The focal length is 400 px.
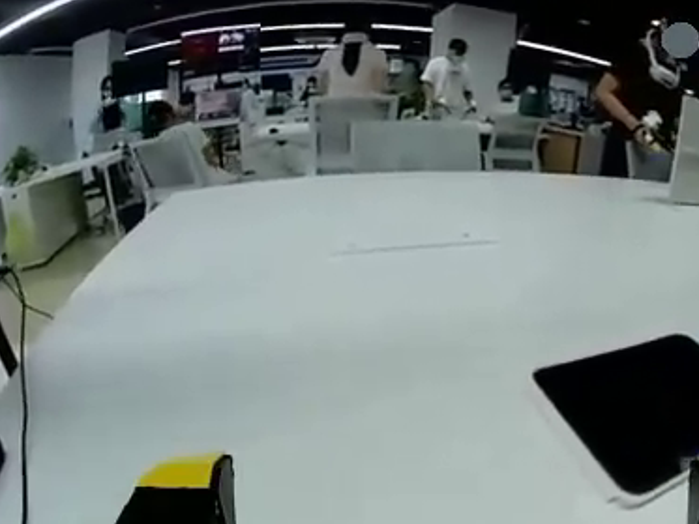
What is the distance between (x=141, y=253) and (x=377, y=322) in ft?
2.037

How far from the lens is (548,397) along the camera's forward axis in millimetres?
304

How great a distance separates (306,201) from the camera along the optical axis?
1.060 m

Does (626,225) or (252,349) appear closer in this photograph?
(252,349)

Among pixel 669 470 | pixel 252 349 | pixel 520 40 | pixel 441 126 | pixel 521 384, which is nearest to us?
pixel 669 470

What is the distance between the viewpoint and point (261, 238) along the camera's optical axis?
2.625 ft

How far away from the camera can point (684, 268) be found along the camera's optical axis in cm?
53.6

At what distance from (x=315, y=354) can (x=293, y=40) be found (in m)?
4.902

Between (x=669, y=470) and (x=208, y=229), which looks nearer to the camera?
(x=669, y=470)

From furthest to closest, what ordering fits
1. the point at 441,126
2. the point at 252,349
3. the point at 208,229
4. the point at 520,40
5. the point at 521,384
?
the point at 520,40 → the point at 441,126 → the point at 208,229 → the point at 252,349 → the point at 521,384

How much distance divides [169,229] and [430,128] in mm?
867

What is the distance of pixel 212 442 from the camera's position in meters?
0.305

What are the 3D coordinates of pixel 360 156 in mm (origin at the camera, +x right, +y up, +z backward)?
(26, 348, -1285)

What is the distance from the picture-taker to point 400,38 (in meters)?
4.421

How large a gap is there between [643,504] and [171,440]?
390mm

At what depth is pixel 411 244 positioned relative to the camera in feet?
2.296

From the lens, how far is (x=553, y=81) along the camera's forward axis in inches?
158.09

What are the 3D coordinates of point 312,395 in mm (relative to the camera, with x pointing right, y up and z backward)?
(-38, -121, -353)

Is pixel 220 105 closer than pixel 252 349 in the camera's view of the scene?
No

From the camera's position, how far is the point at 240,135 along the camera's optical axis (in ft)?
9.061

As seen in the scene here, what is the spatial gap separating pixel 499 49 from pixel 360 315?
4.732 metres

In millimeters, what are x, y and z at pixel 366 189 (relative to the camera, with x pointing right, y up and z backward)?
(44, 208, -1142)

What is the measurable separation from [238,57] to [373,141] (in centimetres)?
198.1
